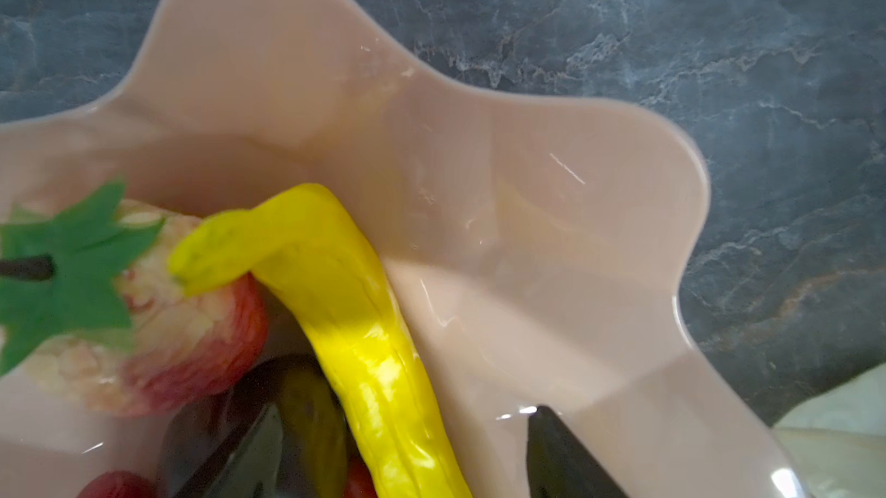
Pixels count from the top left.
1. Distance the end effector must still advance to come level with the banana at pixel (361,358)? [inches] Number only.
1.0
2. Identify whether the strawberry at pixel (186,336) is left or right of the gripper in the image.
left
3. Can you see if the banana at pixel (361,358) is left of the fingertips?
yes
